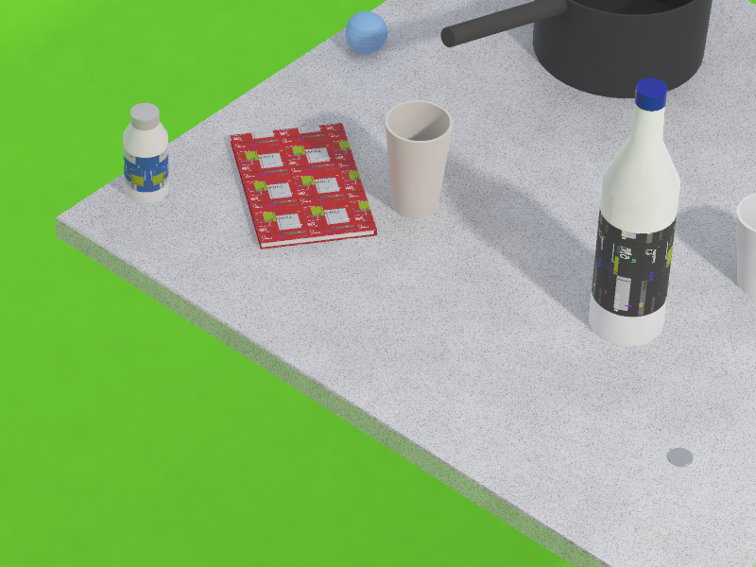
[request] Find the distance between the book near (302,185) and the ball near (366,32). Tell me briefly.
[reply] Approximately 0.24 m.
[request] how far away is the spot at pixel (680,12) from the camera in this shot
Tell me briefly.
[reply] Close to 3.37 m.
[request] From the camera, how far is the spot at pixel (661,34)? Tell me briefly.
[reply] Approximately 3.38 m.
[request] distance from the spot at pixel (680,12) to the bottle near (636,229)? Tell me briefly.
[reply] Close to 0.43 m.
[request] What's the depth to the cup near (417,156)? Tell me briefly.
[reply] It's 3.20 m away.
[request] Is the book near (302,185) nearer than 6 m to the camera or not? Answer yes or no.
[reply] yes
